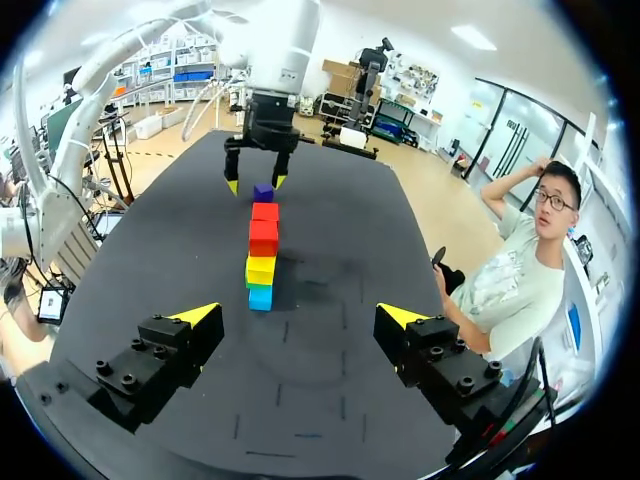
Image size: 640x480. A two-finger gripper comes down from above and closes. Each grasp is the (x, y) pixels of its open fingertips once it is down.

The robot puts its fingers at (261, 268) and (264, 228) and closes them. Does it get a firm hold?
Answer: No

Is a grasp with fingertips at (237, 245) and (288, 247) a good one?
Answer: Yes

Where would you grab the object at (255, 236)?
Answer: [[241, 245], [285, 249]]

